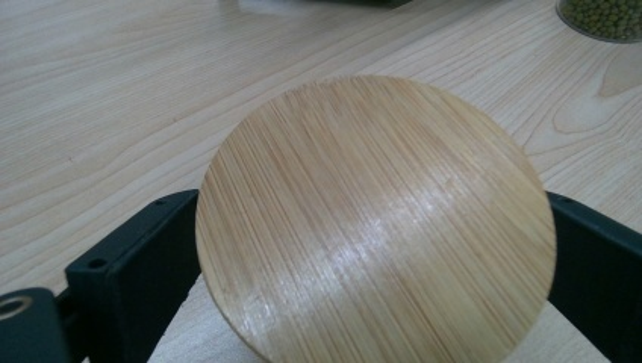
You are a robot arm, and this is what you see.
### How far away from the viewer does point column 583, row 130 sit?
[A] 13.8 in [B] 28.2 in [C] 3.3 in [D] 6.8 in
D

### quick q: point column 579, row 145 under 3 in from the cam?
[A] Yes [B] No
B

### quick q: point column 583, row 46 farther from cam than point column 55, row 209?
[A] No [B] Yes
B

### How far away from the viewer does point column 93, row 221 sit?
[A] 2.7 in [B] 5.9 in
B

